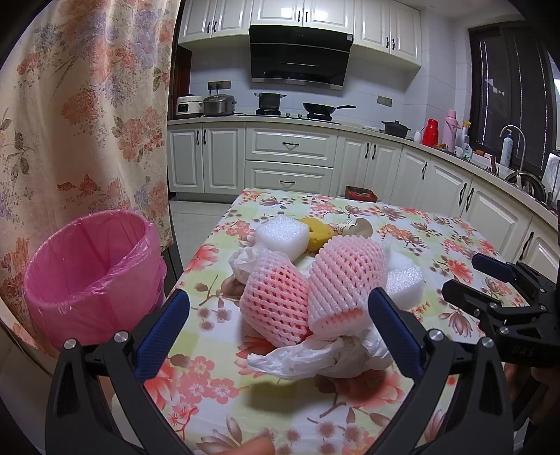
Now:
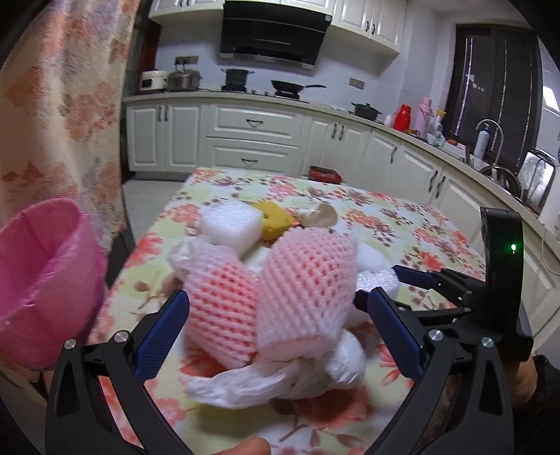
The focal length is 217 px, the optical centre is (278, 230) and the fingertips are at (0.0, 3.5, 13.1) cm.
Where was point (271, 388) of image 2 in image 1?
[320, 358]
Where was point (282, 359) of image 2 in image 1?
[327, 339]
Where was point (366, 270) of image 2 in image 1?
[396, 269]
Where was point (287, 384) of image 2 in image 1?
[333, 357]
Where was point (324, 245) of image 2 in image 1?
[360, 245]
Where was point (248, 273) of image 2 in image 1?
[299, 273]
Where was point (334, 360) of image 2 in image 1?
[370, 337]
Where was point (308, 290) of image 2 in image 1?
[350, 277]
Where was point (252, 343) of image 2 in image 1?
[303, 326]
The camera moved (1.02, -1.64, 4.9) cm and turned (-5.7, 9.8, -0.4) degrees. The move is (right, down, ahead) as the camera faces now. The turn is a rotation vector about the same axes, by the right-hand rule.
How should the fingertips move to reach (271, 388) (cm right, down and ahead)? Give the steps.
Match in image 1: (320, 358)
Lens distortion: too large to triangulate
Depth by eye ≈ 11.2 cm
Right of the camera ≈ -0.5 cm
Down from the camera ≈ 10.2 cm
From the fingertips = (right, down, depth) - fingertips = (-0.5, 10.2, 11.2) - (0.0, 3.5, 13.1) = (-0.5, 6.7, -1.9) cm
Between the fingers? no
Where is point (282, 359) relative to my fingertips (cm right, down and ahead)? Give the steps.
Match in image 1: (327, 339)
Lens distortion: too large to triangulate
Depth by eye ≈ 13.1 cm
Right of the camera ≈ 0.2 cm
Down from the camera ≈ 9.0 cm
From the fingertips = (right, down, depth) - fingertips = (0.2, 9.0, 13.1) - (0.0, 3.5, 13.1) = (0.2, 5.5, 0.0) cm
Between the fingers? no
